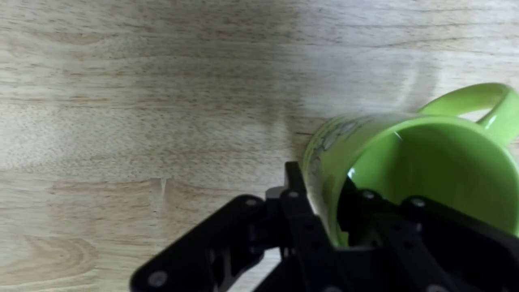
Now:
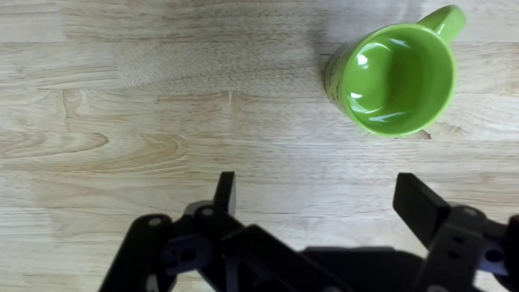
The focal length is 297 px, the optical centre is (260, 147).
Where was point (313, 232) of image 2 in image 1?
out of view
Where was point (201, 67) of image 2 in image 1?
[121, 145]
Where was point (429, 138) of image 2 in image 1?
hidden
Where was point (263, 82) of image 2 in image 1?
[212, 168]
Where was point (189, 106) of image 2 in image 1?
[101, 198]
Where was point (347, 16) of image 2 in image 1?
[333, 82]
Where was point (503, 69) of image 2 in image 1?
out of view
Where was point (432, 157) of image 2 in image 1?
hidden
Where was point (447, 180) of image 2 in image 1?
out of view
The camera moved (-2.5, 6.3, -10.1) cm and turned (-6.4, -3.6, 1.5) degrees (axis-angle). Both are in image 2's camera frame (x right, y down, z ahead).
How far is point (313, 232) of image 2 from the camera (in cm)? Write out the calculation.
Match in image 1: out of view, so can't triangulate
Depth: about 37.2 cm
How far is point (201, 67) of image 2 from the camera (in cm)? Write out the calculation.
Match in image 1: (121, 145)
Lens distortion: small
Without the rotation = (121, 145) rotated by (6.4, 3.6, -1.5) degrees = (142, 115)
Parallax in x = 142 - 201 = -59 px
Pixels from centre = 142 - 260 = -118 px
Depth = (focal length * move right - pixels from centre * move ahead) / parallax = (297 * (-2.5) - (-118) * (-10.1)) / (-59) = (-742.5 - 1191.8) / (-59) = -1934.3 / (-59) = 32.8 cm
